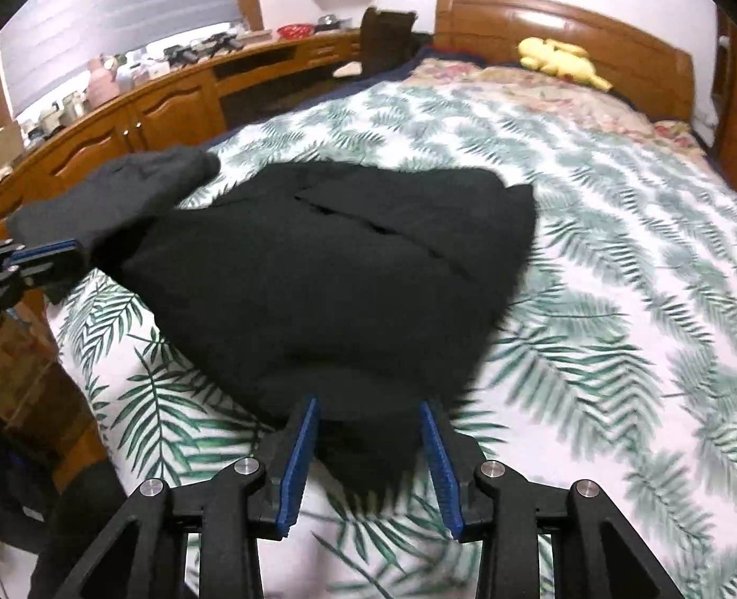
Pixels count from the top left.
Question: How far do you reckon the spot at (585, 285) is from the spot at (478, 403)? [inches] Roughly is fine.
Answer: Approximately 7 inches.

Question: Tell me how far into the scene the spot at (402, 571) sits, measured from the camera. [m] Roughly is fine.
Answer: Approximately 0.12 meters.

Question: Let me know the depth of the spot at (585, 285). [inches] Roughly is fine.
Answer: Approximately 11 inches.

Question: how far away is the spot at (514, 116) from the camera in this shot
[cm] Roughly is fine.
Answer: Approximately 69 centimeters.

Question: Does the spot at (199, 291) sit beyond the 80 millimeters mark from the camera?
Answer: Yep.

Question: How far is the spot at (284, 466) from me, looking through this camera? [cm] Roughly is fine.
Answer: Approximately 7 centimeters.

